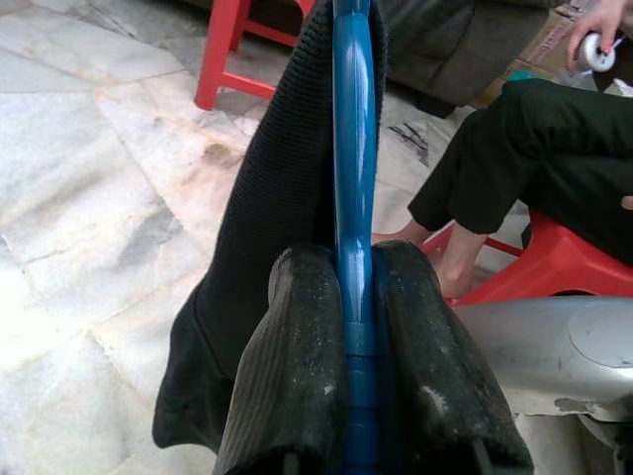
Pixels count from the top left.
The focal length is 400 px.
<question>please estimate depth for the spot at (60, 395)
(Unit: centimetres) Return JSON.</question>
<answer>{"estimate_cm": 69.0}</answer>
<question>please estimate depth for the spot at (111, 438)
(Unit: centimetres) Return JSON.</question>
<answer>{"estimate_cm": 68.6}</answer>
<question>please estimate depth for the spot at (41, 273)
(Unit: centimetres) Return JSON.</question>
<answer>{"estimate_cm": 78.9}</answer>
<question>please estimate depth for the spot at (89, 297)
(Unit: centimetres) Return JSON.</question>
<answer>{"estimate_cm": 79.7}</answer>
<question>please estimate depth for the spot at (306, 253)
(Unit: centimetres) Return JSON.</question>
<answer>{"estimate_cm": 8.2}</answer>
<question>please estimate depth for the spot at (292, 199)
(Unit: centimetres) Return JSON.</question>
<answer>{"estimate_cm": 10.7}</answer>
